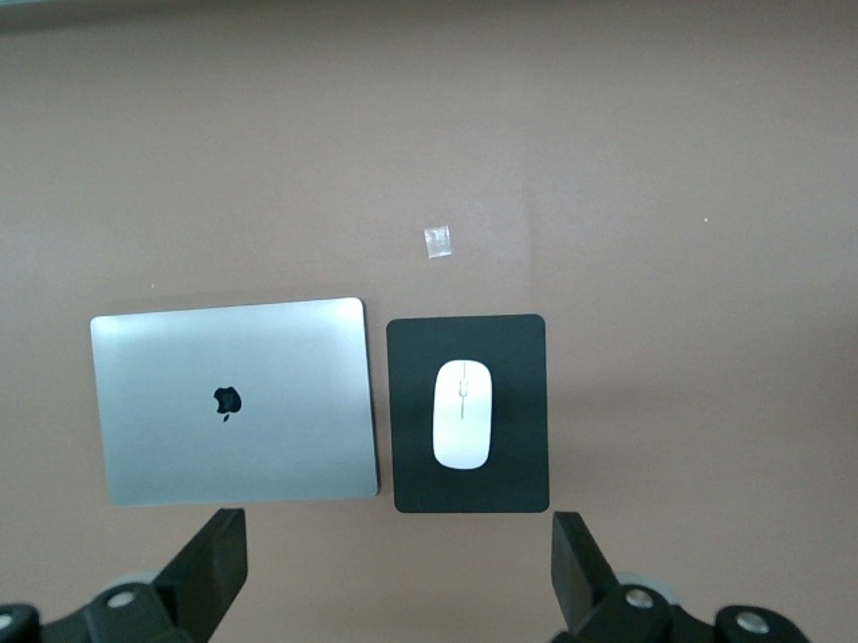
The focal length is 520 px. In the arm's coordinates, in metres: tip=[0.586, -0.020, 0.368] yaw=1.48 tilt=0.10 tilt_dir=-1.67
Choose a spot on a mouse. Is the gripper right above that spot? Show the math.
Mouse: at (463, 382)
Spot straight below the gripper: (460, 356)
Error right in the image ≈ 0.003 m
Error up in the image ≈ -0.025 m
Image right, in the arm's axes = (cos(yaw), sin(yaw)) = (cos(1.48), sin(1.48)) = (0.091, 0.996)
Image up, in the arm's axes = (-sin(yaw), cos(yaw)) = (-0.996, 0.091)
Move = error right × image right + error up × image up = 0.003 × (0.091, 0.996) + (-0.025) × (-0.996, 0.091) = (0.025, 0.001) m
Goal = tip + move = (0.586, -0.020) + (0.025, 0.001) = (0.611, -0.019) m
Distance to move = √(0.025² + 0.001²) = 0.025 m
Lined up (within 0.02 m)? 0.025 ≥ 0.02, so no
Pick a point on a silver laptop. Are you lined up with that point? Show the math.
Silver laptop: at (231, 405)
Spot straight below the gripper: (460, 356)
Error right in the image ≈ -0.243 m
Error up in the image ≈ -0.051 m
Image right, in the arm's axes = (cos(yaw), sin(yaw)) = (cos(1.48), sin(1.48)) = (0.091, 0.996)
Image up, in the arm's axes = (-sin(yaw), cos(yaw)) = (-0.996, 0.091)
Move = error right × image right + error up × image up = -0.243 × (0.091, 0.996) + (-0.051) × (-0.996, 0.091) = (0.029, -0.247) m
Goal = tip + move = (0.586, -0.020) + (0.029, -0.247) = (0.615, -0.267) m
Distance to move = √(0.029² + (-0.247)²) = 0.249 m
Lined up (within 0.02 m)? 0.249 ≥ 0.02, so no
